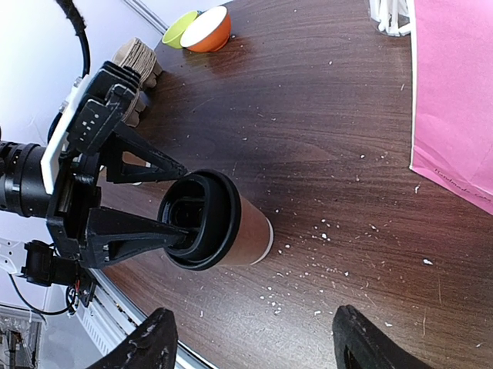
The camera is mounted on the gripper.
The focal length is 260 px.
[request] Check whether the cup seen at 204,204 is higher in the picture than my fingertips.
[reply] yes
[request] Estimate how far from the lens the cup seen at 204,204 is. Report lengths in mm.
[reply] 207
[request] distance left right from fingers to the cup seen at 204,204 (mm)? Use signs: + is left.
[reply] 38
